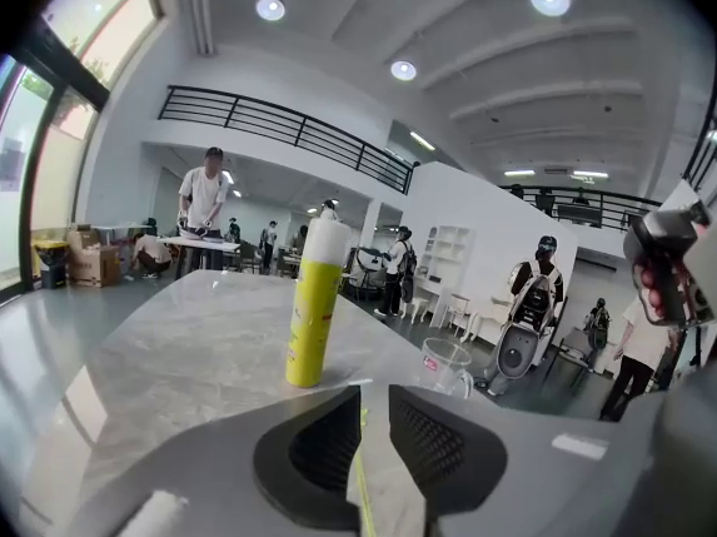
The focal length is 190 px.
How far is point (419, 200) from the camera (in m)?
4.268
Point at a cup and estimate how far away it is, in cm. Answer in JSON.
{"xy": [448, 364], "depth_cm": 25.1}
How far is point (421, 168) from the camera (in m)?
4.307
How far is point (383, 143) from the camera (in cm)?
413.0
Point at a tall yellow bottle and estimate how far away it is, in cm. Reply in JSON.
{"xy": [313, 303], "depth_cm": 22.7}
